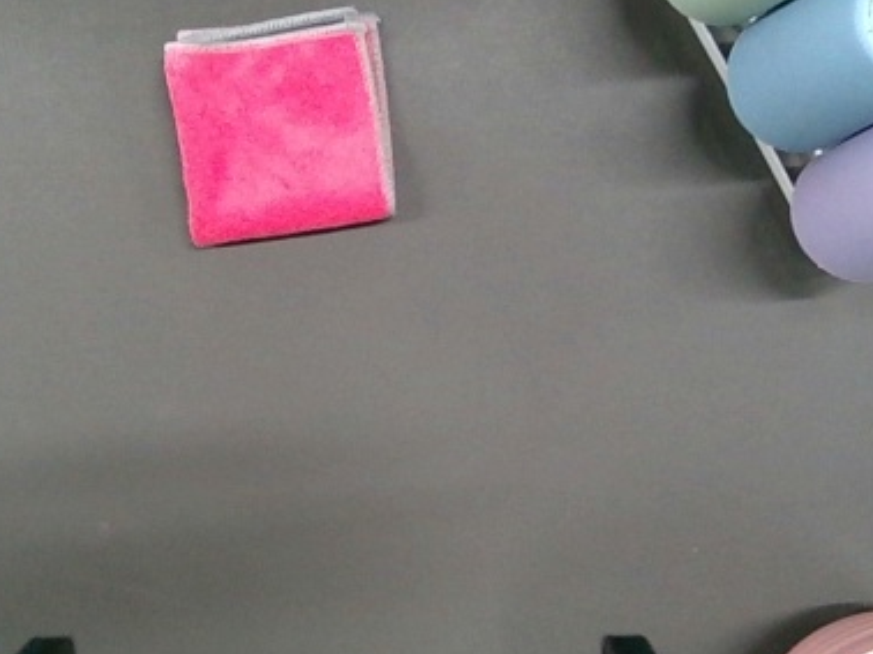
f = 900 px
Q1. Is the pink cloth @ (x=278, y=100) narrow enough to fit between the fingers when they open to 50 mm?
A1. no

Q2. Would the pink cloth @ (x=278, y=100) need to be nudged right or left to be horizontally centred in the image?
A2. right

